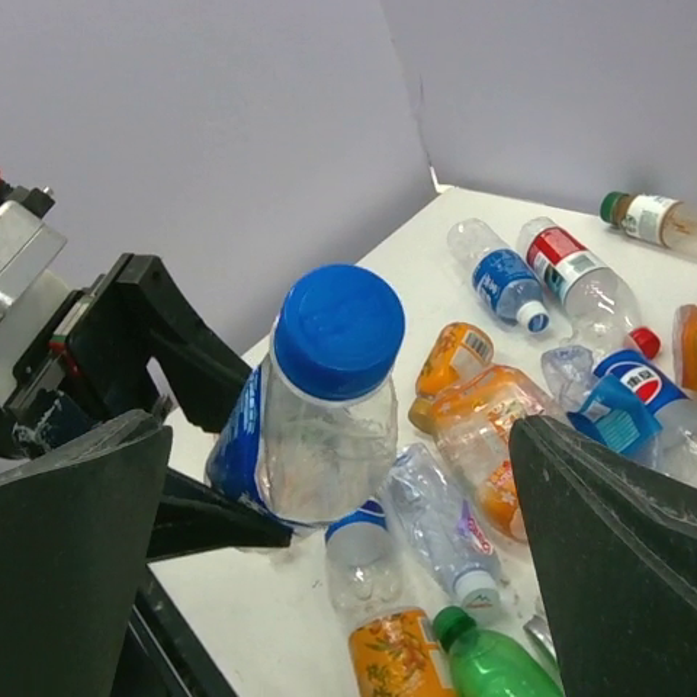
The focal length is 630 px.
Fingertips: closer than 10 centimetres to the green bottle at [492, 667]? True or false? False.
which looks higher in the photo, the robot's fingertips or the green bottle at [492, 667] The robot's fingertips.
